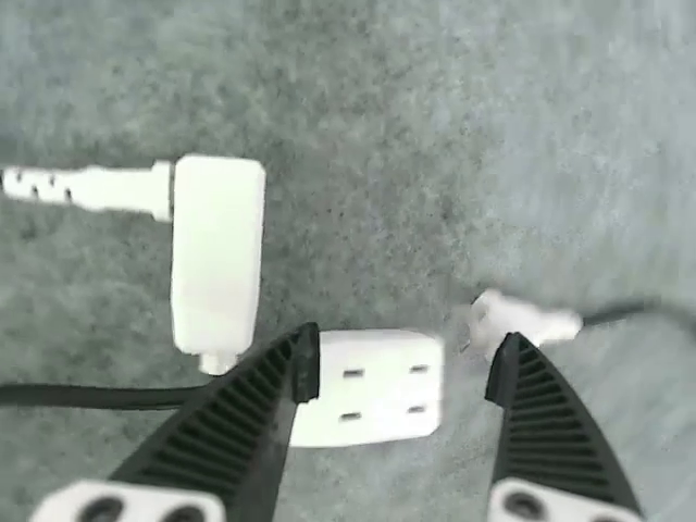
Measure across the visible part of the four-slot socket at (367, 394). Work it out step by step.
Real size ≈ 3.6 cm
Endpoints: (367, 330), (367, 443)
Size in pixels = 443 − 330 = 113 px
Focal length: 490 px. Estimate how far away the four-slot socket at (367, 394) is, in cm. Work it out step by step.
Depth = focal length × real size ÷ size in pixels = 490 × 3.6 ÷ 113 = 15.6 cm
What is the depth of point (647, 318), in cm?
20.5
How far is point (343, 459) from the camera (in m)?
0.164
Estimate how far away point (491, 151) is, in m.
0.180
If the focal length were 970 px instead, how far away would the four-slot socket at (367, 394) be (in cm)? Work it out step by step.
Depth = focal length × real size ÷ size in pixels = 970 × 3.6 ÷ 113 = 30.9 cm
